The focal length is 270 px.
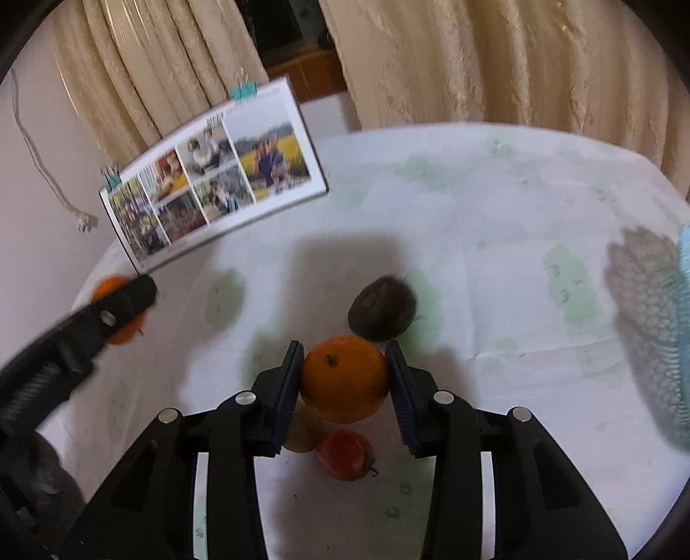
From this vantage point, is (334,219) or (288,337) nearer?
(288,337)

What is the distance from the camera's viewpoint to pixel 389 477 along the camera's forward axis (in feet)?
0.335

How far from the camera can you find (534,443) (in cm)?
5.0

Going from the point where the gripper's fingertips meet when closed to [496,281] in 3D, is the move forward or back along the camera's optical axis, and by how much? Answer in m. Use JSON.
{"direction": "forward", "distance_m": 0.025}

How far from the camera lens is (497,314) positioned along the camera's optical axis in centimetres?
14.0

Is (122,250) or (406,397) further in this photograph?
(122,250)

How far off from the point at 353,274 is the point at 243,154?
18.5cm

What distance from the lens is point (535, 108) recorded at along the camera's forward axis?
386 mm

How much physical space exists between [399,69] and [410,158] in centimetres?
30.6

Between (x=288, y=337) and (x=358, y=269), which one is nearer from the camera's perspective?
(x=288, y=337)

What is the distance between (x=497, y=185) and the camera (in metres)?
0.216

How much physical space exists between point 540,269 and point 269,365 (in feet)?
0.649

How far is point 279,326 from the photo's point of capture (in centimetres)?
18.1

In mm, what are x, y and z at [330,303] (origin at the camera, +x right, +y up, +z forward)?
(-8, -14, 182)

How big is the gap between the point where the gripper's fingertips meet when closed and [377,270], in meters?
0.079

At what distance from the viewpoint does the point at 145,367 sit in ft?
0.623

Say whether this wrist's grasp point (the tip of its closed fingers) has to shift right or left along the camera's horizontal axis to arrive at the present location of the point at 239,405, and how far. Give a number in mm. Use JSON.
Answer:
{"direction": "left", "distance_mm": 34}

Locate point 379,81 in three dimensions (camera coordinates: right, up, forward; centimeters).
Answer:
(7.7, 41.9, 43.1)

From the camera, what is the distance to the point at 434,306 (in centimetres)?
15.7

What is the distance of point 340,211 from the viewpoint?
0.822ft

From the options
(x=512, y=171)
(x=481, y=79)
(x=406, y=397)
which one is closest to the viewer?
(x=406, y=397)

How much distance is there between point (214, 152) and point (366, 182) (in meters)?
0.175

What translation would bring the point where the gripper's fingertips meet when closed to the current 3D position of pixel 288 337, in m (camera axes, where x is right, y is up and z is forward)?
(-0.037, 0.000, 0.044)

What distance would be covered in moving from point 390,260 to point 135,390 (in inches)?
10.06

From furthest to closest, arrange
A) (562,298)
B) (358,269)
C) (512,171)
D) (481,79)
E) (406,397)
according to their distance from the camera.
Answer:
(481,79) > (512,171) > (358,269) > (562,298) > (406,397)

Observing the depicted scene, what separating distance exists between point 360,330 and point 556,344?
0.120 m

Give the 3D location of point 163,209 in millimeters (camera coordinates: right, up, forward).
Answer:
(-220, 90, 264)
